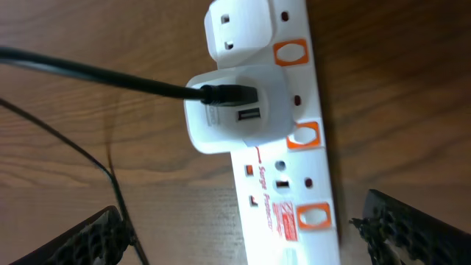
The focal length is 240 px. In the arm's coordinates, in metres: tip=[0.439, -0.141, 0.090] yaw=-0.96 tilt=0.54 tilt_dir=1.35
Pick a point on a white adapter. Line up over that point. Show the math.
White adapter: at (228, 129)
Where the gripper would land: (274, 178)
Gap right in the image: about -0.019 m
Gap up in the image: about 0.034 m
Image right, in the arm's axes = (cos(yaw), sin(yaw)) = (cos(-0.96), sin(-0.96)) = (0.574, -0.819)
Image up, in the arm's axes = (-sin(yaw), cos(yaw)) = (0.819, 0.574)
Move = gap right * image right + gap up * image up = -0.019 * (0.574, -0.819) + 0.034 * (0.819, 0.574) = (0.017, 0.035) m
Goal = tip + move = (0.439, -0.141) + (0.017, 0.035) = (0.456, -0.106) m
Length of the move = sqrt(0.017^2 + 0.035^2) = 0.039 m
Already lined up (within 0.02 m)? 0.039 >= 0.02, so no
